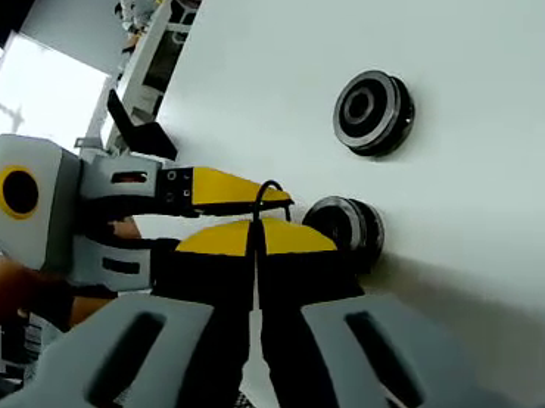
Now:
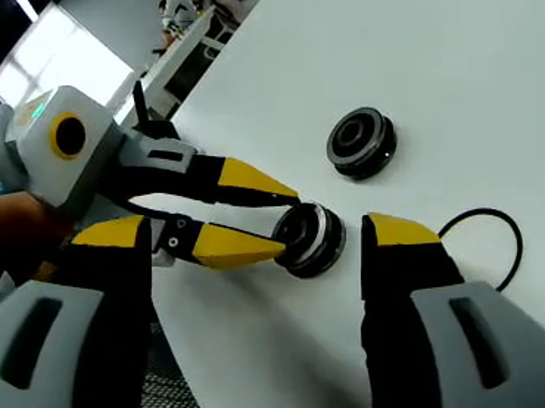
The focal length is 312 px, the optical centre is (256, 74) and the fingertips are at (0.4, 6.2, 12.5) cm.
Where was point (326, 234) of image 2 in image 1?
[362, 224]
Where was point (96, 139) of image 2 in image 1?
[50, 184]
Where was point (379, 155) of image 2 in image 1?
[400, 124]
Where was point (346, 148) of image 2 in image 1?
[360, 125]
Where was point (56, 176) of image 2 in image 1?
[22, 237]
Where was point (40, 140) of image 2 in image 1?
out of view
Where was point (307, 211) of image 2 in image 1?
[329, 208]
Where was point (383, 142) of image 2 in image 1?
[401, 108]
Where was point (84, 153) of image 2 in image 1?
[43, 204]
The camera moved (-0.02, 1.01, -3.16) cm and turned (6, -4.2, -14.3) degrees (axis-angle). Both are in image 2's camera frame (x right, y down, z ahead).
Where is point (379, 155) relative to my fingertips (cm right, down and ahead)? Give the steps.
Match in image 1: (400, 124)
Lens distortion: large, but it has little effect on this depth
Without the rotation = (400, 124) rotated by (-6, 4.2, 14.3) degrees = (411, 200)
Disparity in y = 200 - 155 = 45 px
Pixels from centre = 200 - 74 = 126 px
Depth = (focal length * move down - pixels from centre * move ahead) / disparity = (312 * 1.01 - 126 * (-3.16)) / 45 = (315.12 - (-398.16)) / 45 = 713.28 / 45 = 15.9 cm
Right of the camera ≈ 6.7 cm
Down from the camera ≈ 4.5 cm
From the fingertips = (right, down, depth) - fingertips = (6.7, 4.5, 15.9) - (0.4, 6.2, 12.5) = (6.3, -1.7, 3.4) cm
Between the fingers? no
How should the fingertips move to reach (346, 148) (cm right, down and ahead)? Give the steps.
Match in image 1: (360, 125)
Lens distortion: small
Without the rotation = (360, 125) rotated by (-6, 4.2, 14.3) degrees = (368, 189)
Disparity in y = 189 - 148 = 41 px
Pixels from centre = 189 - 74 = 115 px
Depth = (focal length * move down - pixels from centre * move ahead) / disparity = (312 * 1.01 - 115 * (-3.16)) / 41 = (315.12 - (-363.4)) / 41 = 678.52 / 41 = 16.5 cm
Right of the camera ≈ 5.0 cm
Down from the camera ≈ 4.1 cm
From the fingertips = (right, down, depth) - fingertips = (5.0, 4.1, 16.5) - (0.4, 6.2, 12.5) = (4.6, -2.1, 4.0) cm
Between the fingers? no
